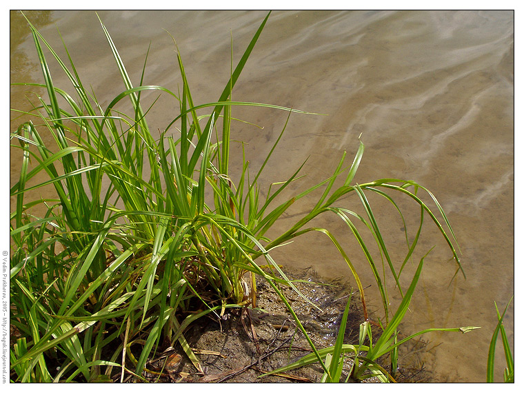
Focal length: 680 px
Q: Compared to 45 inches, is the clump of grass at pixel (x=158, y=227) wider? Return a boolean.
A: false
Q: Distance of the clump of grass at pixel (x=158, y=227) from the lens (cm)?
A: Maybe 109.5 centimetres.
